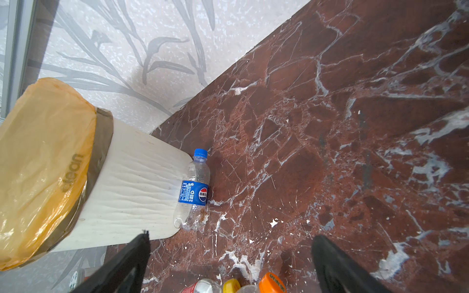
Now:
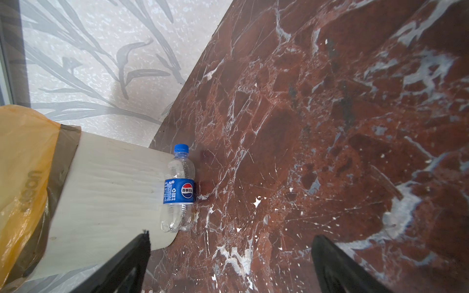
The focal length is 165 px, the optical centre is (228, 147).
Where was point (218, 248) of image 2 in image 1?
[226, 252]
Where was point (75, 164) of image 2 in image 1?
[110, 153]
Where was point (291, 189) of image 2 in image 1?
[308, 221]
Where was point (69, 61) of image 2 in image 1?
[99, 35]
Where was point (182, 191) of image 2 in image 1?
[199, 195]
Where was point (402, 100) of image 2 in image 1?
[409, 183]
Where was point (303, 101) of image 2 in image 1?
[331, 153]
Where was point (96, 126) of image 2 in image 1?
[104, 101]
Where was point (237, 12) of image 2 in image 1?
[277, 43]
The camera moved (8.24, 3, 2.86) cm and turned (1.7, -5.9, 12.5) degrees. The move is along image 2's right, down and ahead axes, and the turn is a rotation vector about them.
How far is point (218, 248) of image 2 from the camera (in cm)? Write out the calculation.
Same point in image 1: (226, 252)
Lens distortion: small, but non-square pixels can throw off triangulation
Depth by eye ~ 25.8 cm
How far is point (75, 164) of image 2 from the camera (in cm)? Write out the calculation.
Same point in image 1: (110, 153)
Lens distortion: small
With the camera's turn undone = (110, 153) rotated by (-1.7, 5.9, -12.5) degrees = (138, 179)
Parallax in x = 138 - 75 = 63 px
Pixels from centre = 138 - 228 = -90 px
Depth = (focal length * move right - pixels from centre * move ahead) / parallax = (165 * 8.24 - (-90) * 2.86) / 63 = (1359.6 - (-257.4)) / 63 = 1617 / 63 = 25.7 cm
